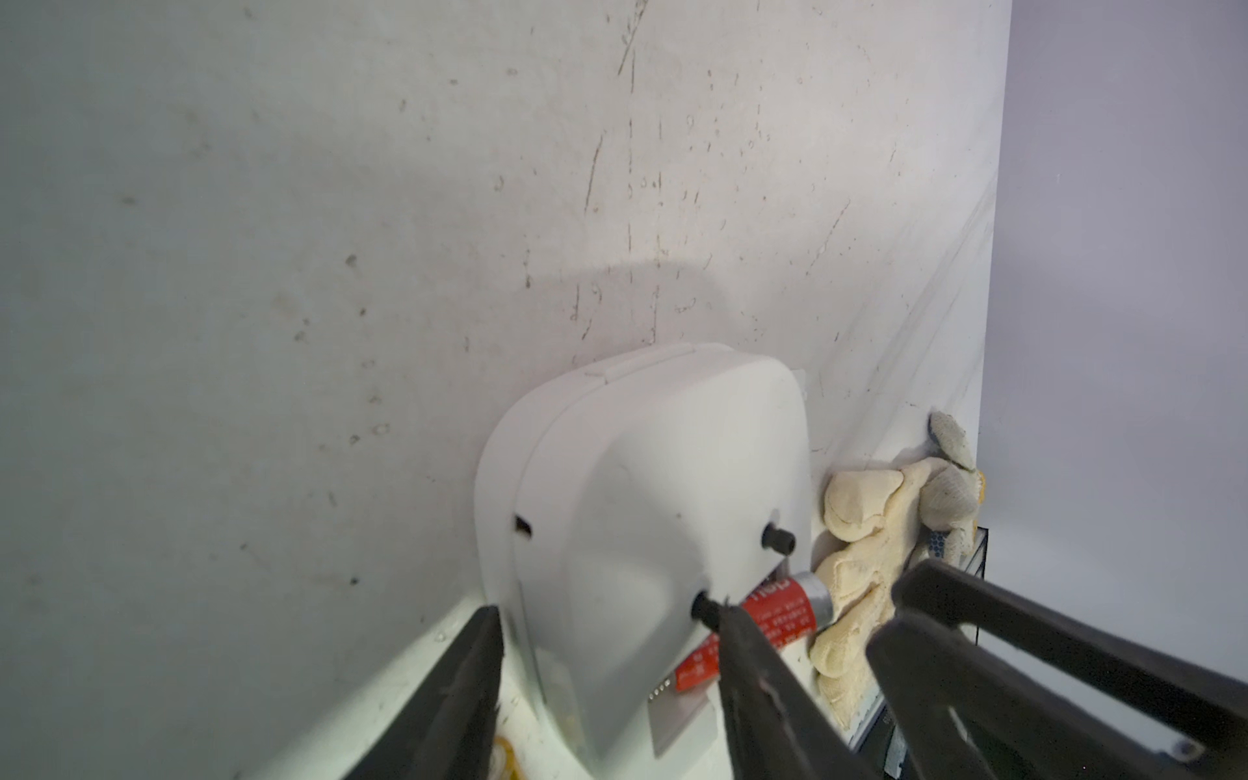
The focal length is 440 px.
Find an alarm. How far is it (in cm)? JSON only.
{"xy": [642, 472], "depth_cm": 8.6}
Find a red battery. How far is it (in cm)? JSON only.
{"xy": [775, 608], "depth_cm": 11.6}
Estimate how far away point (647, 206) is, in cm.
13.1
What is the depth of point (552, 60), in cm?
10.6
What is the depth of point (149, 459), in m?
0.07
